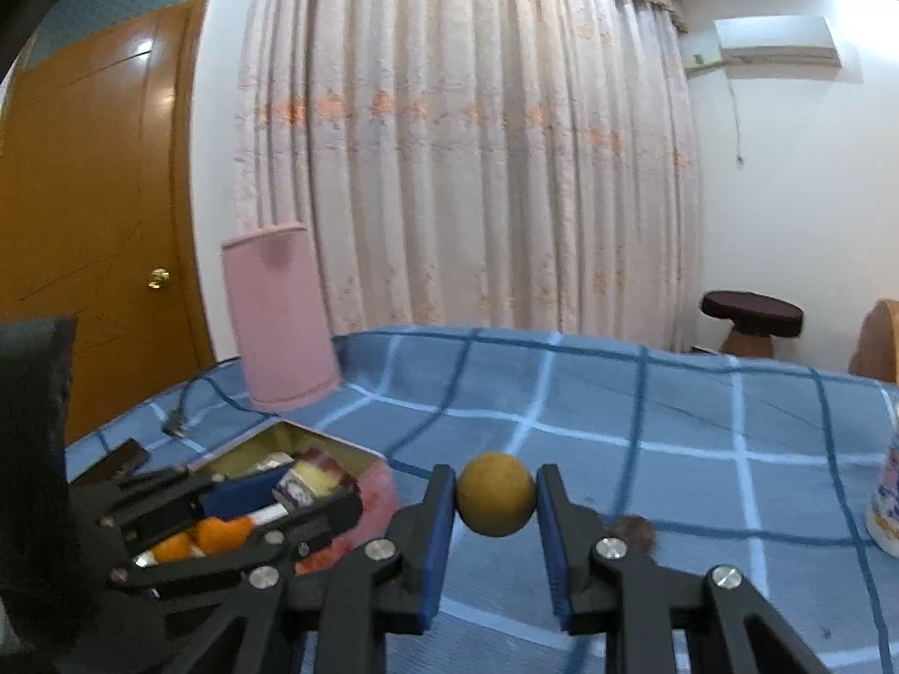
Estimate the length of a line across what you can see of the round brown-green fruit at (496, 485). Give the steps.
Actual span ~ 2.6 cm
Opposite edges: (496, 452), (496, 536)
Span in pixels = 536 - 452 = 84 px
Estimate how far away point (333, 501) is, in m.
0.142
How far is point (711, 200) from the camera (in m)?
2.027
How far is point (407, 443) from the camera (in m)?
0.367
